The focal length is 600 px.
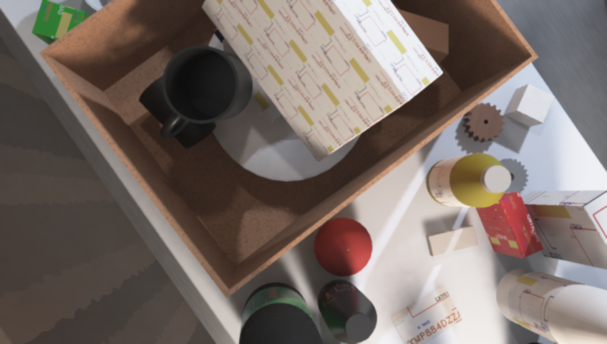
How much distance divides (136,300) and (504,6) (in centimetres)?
126.8

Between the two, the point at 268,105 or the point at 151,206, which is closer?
the point at 268,105

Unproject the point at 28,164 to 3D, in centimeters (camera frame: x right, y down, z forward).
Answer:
(-51.9, -1.4, 113.9)

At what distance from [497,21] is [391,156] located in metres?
0.181

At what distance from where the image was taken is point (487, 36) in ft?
2.216

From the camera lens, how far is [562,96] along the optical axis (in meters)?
1.719

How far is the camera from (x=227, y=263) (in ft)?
2.451

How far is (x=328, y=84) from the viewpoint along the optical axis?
0.569m

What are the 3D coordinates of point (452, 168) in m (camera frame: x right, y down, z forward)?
(0.180, -0.005, 0.732)

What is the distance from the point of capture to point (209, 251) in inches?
26.30

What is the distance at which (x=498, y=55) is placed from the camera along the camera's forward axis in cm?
68.2

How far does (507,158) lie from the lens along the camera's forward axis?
0.840 m

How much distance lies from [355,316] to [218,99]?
0.925 ft

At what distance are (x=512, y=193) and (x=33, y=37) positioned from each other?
65.4cm

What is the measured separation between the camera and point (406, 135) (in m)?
0.806

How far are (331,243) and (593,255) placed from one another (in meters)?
0.305

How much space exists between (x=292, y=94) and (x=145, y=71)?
0.283 m

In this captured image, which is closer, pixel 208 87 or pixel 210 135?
pixel 208 87

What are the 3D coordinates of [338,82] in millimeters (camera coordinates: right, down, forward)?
(33, -83, 559)

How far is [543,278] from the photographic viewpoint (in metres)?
0.750
